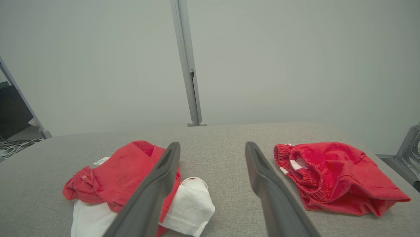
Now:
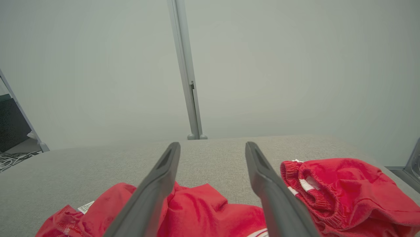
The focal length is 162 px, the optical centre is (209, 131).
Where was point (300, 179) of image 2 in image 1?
[291, 160]
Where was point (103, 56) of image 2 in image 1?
[103, 43]
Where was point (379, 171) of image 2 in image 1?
[363, 154]
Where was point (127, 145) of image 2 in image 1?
[130, 131]
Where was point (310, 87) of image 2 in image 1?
[308, 76]
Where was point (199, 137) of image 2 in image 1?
[199, 124]
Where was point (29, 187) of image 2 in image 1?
[40, 169]
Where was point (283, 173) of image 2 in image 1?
[276, 156]
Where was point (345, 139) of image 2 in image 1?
[340, 127]
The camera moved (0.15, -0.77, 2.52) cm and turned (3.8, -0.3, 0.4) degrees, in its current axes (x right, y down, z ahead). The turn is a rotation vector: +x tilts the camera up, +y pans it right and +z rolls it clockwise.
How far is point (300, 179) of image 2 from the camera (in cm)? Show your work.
Same point in image 1: (291, 160)
Lens distortion: small
Without the rotation = (291, 160) rotated by (-3.8, 0.3, -0.4) degrees = (293, 171)
Shift in y = 171 − 179 = -8 px, too small to triangulate
Estimated depth ≈ 24.9 cm
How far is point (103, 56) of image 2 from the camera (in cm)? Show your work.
Same point in image 1: (103, 43)
Lens distortion: small
Without the rotation = (103, 43) rotated by (-3.8, 0.3, -0.4) degrees = (107, 57)
Shift in x = 107 − 103 = 4 px, too small to triangulate
Estimated depth ≈ 72.2 cm
